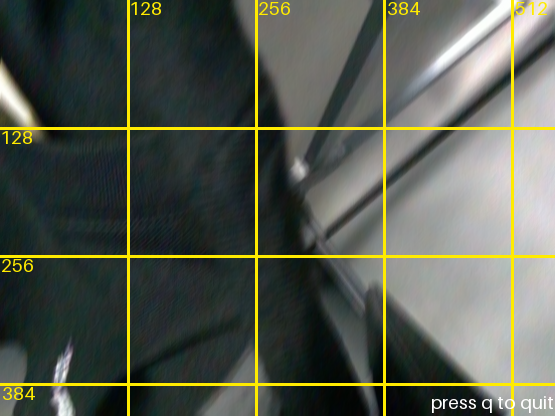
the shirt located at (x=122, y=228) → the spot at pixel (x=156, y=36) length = 5.4 cm.
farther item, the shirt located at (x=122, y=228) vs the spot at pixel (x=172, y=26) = The shirt located at (x=122, y=228).
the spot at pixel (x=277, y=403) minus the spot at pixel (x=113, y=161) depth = -3.9 cm.
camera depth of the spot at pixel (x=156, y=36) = 6.8 cm.
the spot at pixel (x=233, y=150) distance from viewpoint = 6.5 cm.
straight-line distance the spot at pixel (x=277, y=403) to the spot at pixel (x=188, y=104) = 5.0 cm.
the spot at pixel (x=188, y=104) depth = 6.7 cm.
